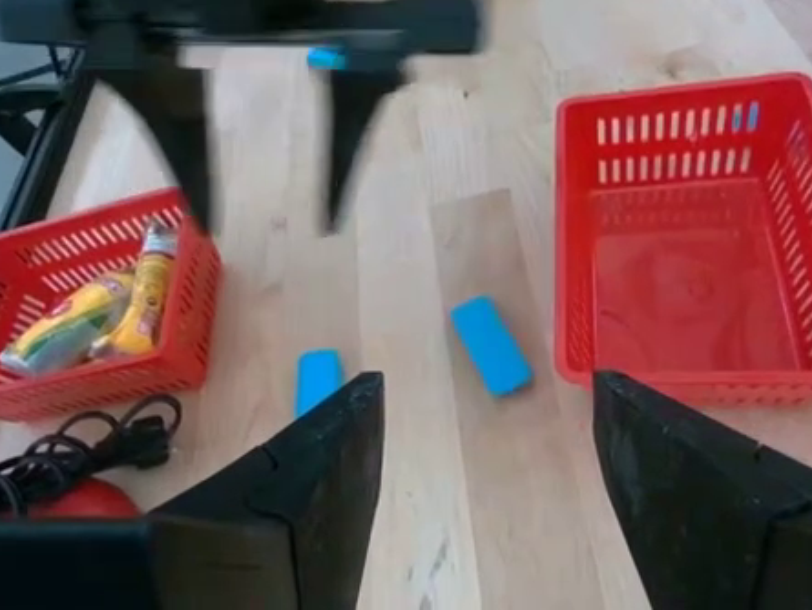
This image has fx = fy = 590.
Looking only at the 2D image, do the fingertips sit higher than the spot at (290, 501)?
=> Yes.
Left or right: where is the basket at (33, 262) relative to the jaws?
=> Left, judging by the image.
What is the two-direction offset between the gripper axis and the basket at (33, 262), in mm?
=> It's 263 mm left and 55 mm down.
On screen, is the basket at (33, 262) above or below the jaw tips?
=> The basket at (33, 262) appears above the jaw tips in the photo.
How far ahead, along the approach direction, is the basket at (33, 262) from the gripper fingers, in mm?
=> About 258 mm along the axis.
